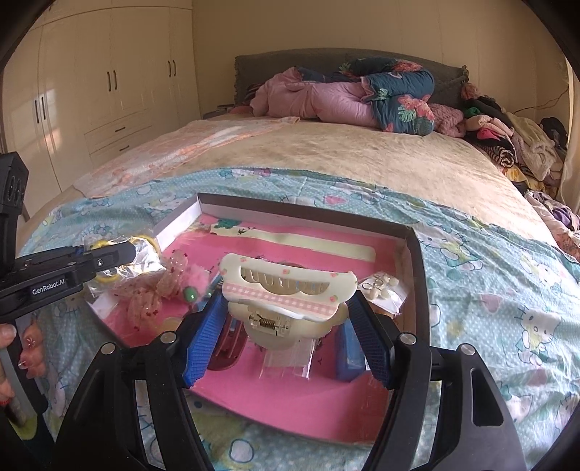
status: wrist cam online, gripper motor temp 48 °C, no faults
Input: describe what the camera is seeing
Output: A black gripper holds a pinkish-white item over an open pink-lined container of small items on a bed, with bedding, a pile of clothes and white cabinets behind.
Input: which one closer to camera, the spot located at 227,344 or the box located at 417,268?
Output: spot located at 227,344
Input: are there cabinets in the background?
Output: Yes, there are white cabinets at the back left.
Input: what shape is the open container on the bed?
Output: It's roughly rectangular with rounded corners.
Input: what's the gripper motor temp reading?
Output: 48 °C
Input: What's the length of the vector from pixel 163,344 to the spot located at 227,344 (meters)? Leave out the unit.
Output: 0.099
